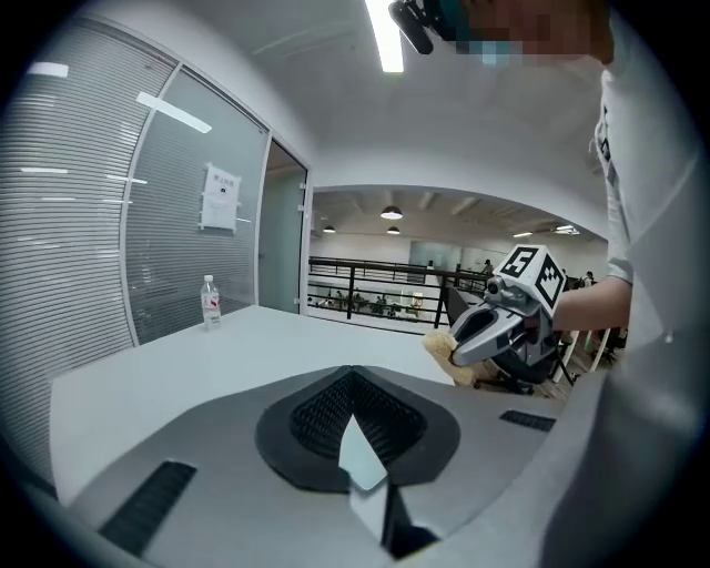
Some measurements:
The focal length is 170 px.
Of the bottle at <212, 303> and the scrubber at <442, 348>, the one in front from the camera's view is the scrubber.
Taking depth into account, pixel <424, 403> and the bottle at <212, 303> are 73.2 cm apart.
A straight line from pixel <437, 239> to the scrubber at <442, 348> would be 437.7 cm long.
Between pixel <424, 403> and pixel <201, 348>, the one closer to the camera is pixel <424, 403>.
Of the two, pixel <435, 231> and pixel <332, 312>, the farther is pixel <435, 231>.
Comparing pixel <224, 276> with pixel <437, 239>, the object at greater depth is pixel <437, 239>.
From the viewpoint of this photo, pixel <392, 362> is 48.2 cm away.
